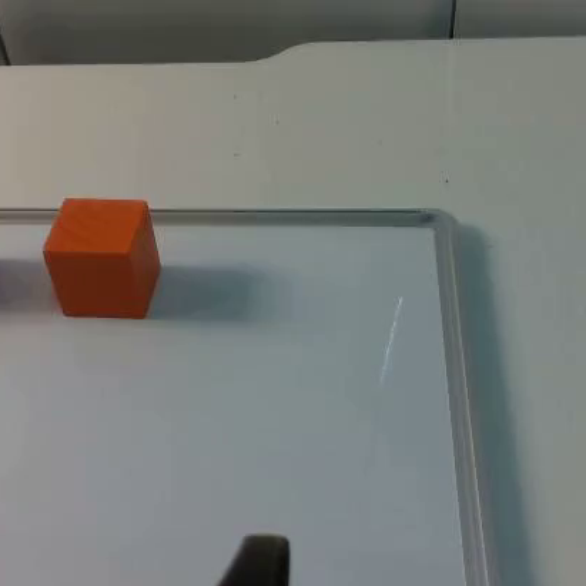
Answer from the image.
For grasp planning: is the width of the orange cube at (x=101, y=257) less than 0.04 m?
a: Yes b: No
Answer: b: No
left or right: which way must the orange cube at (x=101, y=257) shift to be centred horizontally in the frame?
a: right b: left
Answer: a: right
